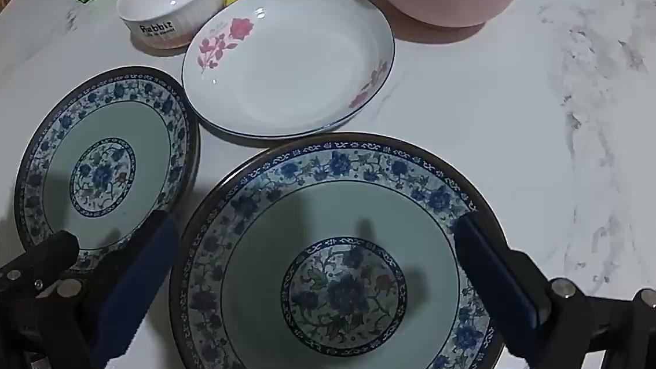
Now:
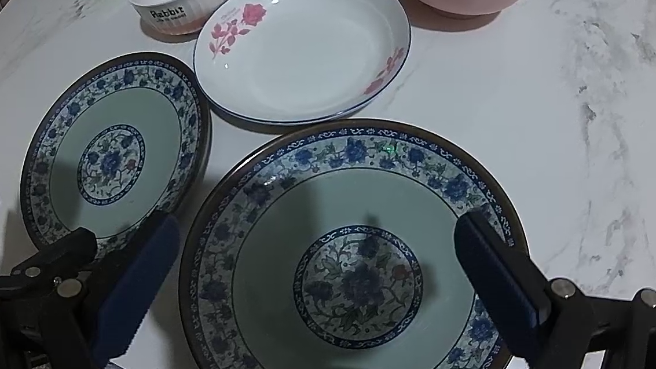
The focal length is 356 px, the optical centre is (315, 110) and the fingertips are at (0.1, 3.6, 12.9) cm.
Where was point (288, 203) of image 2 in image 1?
[274, 215]
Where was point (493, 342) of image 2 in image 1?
[476, 349]
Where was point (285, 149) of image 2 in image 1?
[271, 163]
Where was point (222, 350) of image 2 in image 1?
[211, 358]
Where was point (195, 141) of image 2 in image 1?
[184, 155]
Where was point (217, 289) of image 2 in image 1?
[207, 299]
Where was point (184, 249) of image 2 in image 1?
[176, 258]
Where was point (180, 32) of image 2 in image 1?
[169, 46]
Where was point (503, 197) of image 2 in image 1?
[485, 208]
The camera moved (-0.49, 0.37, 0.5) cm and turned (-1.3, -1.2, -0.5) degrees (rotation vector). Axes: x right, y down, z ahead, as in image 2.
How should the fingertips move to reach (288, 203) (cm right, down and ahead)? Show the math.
Match in image 1: (274, 215)
Lens distortion: small
With the camera's turn undone = (274, 215) rotated by (1.3, 1.2, 0.5) degrees = (281, 206)
Shift in x = 281 - 288 = -7 px, too small to triangulate
Depth by eye ~ 21.5 cm
Right of the camera ~ -1.7 cm
Down from the camera ~ 5.8 cm
Offset = (right, down, depth) - fingertips = (-1.7, 5.8, 21.5) - (0.1, 3.6, 12.9) = (-1.8, 2.2, 8.6) cm
Between the fingers? no
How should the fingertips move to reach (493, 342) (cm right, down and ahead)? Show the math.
Match in image 1: (476, 349)
Lens distortion: too large to triangulate
Depth by eye ~ 14.1 cm
Right of the camera ~ 9.4 cm
Down from the camera ~ 12.2 cm
Offset = (right, down, depth) - fingertips = (9.4, 12.2, 14.1) - (0.1, 3.6, 12.9) = (9.3, 8.6, 1.2) cm
Between the fingers? no
